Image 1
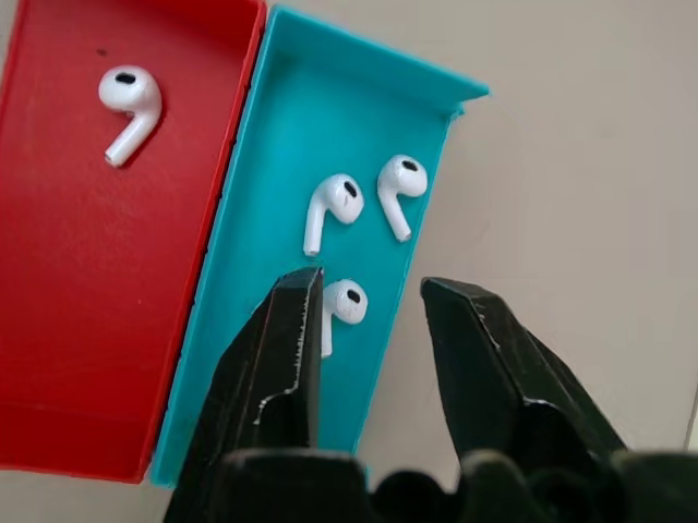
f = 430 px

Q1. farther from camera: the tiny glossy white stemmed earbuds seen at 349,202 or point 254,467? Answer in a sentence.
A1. I think the tiny glossy white stemmed earbuds seen at 349,202.

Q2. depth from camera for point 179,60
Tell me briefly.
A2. 0.151 m.

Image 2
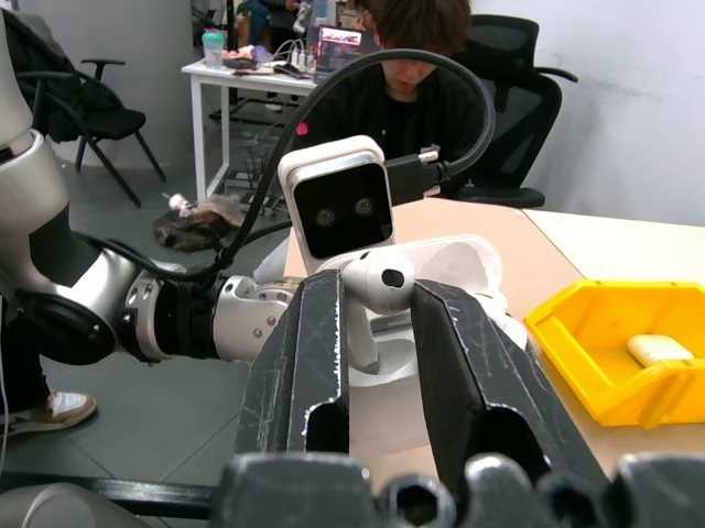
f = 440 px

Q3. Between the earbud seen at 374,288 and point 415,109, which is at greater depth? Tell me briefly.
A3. Farther: point 415,109

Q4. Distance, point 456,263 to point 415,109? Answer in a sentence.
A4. The distance is about 0.997 m.

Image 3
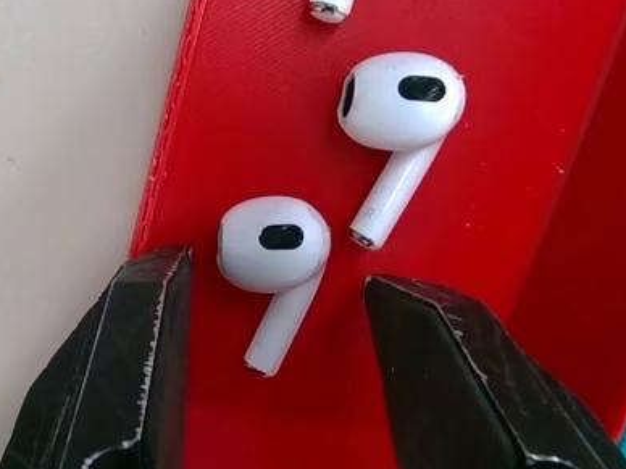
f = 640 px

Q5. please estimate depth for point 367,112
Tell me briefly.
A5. 0.094 m or so.

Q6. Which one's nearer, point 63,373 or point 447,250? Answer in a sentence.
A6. The nearer one is point 63,373.

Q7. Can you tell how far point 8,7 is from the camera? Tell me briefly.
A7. Depth: 0.090 m.

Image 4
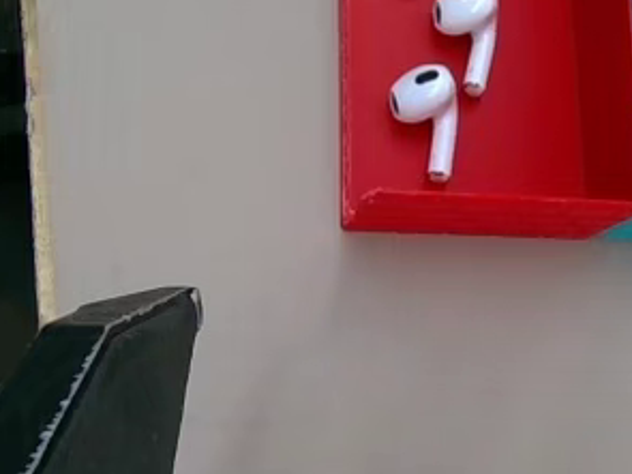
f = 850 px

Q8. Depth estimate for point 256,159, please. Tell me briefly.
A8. Close to 0.226 m.

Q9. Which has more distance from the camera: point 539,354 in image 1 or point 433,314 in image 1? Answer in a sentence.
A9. Point 433,314 in image 1 sits farther back.

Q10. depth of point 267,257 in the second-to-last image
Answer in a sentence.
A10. It's about 0.092 m away.

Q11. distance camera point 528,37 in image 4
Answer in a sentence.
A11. Its depth is about 0.245 m.

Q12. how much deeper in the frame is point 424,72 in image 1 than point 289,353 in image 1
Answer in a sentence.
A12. I'd say 0.083 m.

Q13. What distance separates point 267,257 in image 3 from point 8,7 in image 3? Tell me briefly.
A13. roughly 0.053 m

